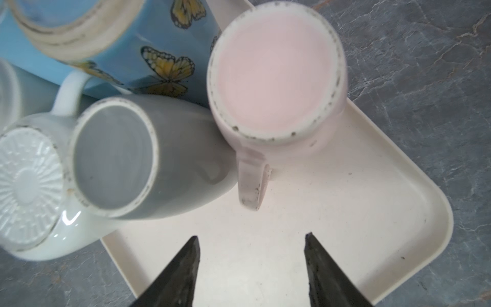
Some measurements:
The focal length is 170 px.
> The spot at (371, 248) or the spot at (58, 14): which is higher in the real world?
the spot at (58, 14)
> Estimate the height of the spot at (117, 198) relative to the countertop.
10.4 cm
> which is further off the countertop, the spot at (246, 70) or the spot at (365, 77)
the spot at (246, 70)
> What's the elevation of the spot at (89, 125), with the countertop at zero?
10.5 cm
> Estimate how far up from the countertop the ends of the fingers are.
7.5 cm
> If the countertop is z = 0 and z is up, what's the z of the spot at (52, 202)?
9.0 cm
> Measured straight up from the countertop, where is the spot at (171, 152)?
9.9 cm
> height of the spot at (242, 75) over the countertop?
10.4 cm
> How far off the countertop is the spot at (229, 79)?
10.4 cm
